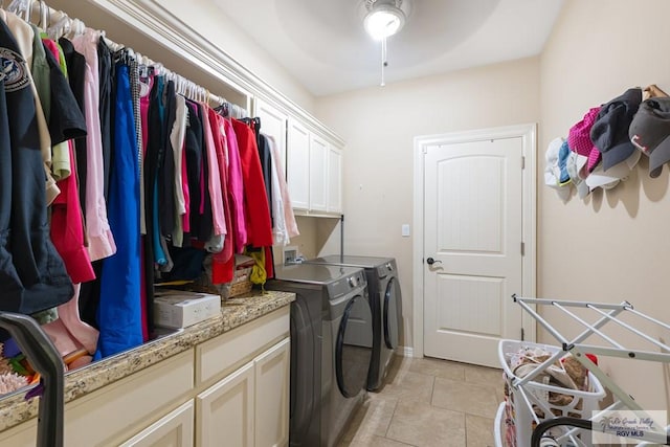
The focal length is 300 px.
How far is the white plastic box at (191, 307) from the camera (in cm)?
111.7
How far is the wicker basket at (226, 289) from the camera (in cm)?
147.1
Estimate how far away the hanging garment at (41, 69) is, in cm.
78.6
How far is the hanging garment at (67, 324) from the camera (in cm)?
86.7
